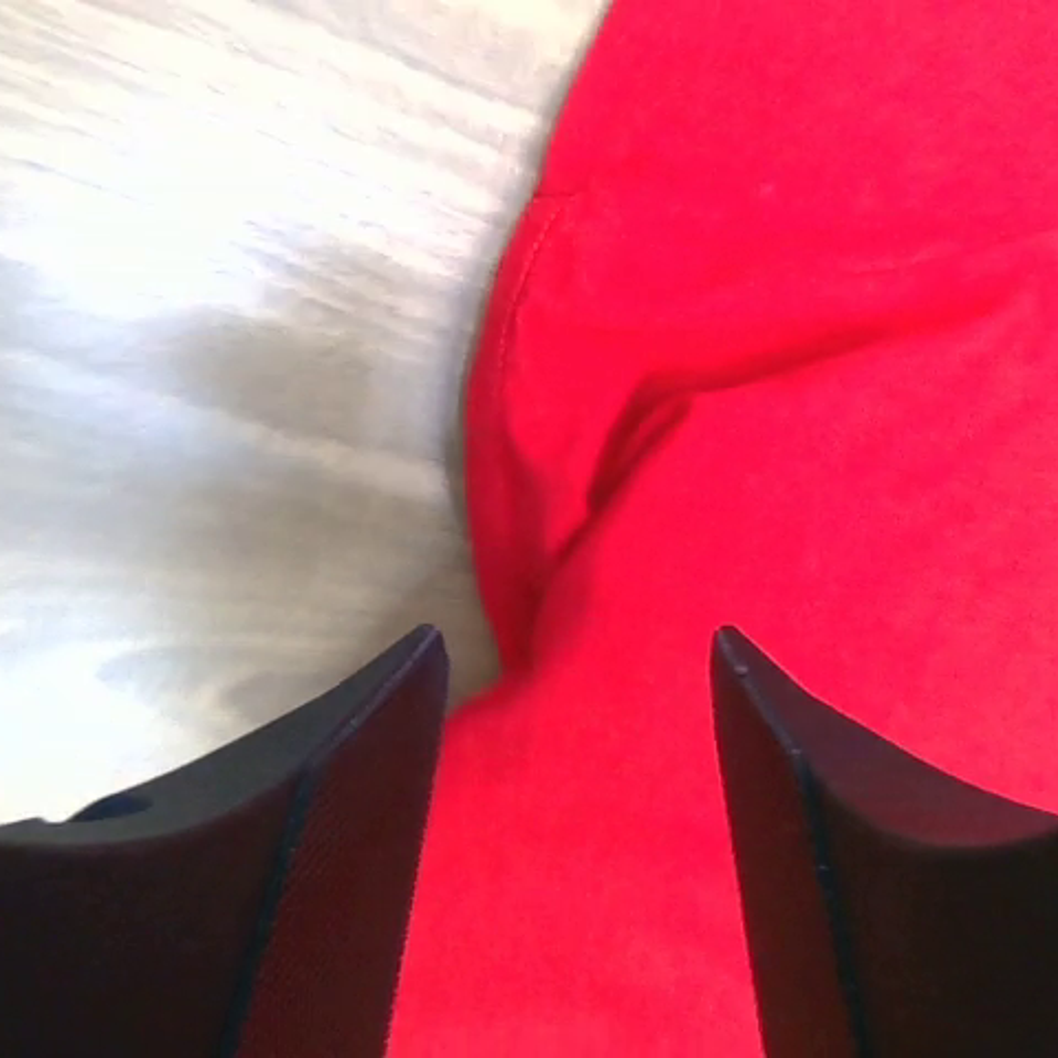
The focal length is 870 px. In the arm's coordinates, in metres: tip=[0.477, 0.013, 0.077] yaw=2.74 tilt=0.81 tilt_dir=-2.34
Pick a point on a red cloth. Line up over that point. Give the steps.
Red cloth: at (895, 362)
Spot straight below the gripper: (499, 576)
Error right in the picture ≈ 0.107 m
Error up in the picture ≈ 0.051 m
Picture right, in the arm's axes = (cos(yaw), sin(yaw)) = (cos(2.74), sin(2.74)) = (-0.920, 0.391)
Picture up, in the arm's axes = (-sin(yaw), cos(yaw)) = (-0.391, -0.920)
Move = error right × picture right + error up × picture up = 0.107 × (-0.920, 0.391) + 0.051 × (-0.391, -0.920) = (-0.118, -0.005) m
Target = tip + move = (0.477, 0.013) + (-0.118, -0.005) = (0.359, 0.008) m
Length of the move = √((-0.118)² + (-0.005)²) = 0.118 m
Lined up before the move (within 0.02 m)? 0.118 ≥ 0.02, so no
